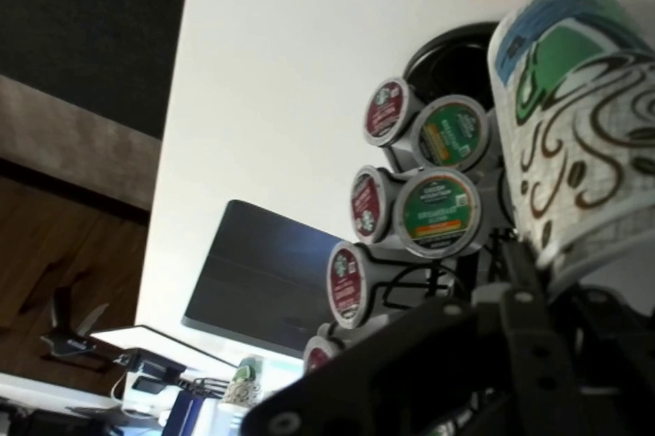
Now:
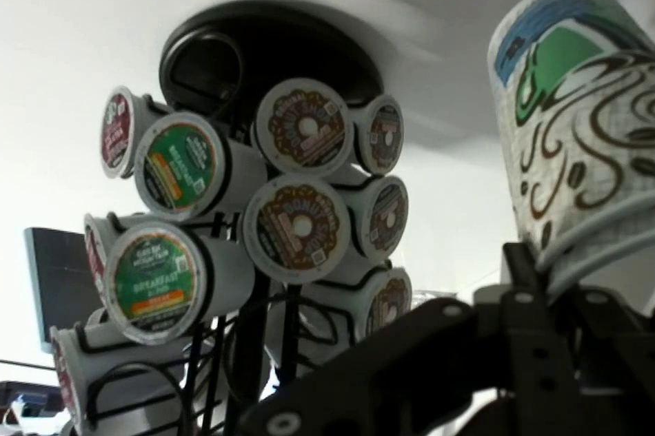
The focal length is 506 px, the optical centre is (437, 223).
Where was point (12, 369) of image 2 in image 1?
[149, 337]
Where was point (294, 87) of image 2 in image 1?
hidden
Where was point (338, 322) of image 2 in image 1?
hidden
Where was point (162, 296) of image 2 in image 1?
[441, 223]
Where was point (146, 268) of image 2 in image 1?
[430, 201]
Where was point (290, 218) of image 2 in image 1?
hidden
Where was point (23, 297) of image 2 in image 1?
[194, 265]
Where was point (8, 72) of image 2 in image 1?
[288, 64]
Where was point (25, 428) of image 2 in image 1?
[125, 403]
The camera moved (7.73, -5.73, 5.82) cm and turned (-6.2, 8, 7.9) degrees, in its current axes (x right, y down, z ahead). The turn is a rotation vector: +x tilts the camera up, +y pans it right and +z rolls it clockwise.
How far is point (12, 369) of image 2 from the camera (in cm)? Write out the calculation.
In image 1: (149, 337)
Lens distortion: small
With the camera's turn undone = (149, 337) rotated by (6.2, -8, -7.9) degrees = (72, 334)
Parallax in x = 72 - 12 = 60 px
Pixels from centre = 72 - 437 = -365 px
Depth = (focal length * move right - pixels from centre * move ahead) / parallax = (506 * 7.73 - (-365) * 5.82) / 60 = (3911.38 - (-2124.3)) / 60 = 6035.68 / 60 = 100.6 cm
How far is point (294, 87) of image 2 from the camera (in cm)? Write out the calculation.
In image 1: hidden, so can't triangulate
Depth by eye: about 25.6 cm
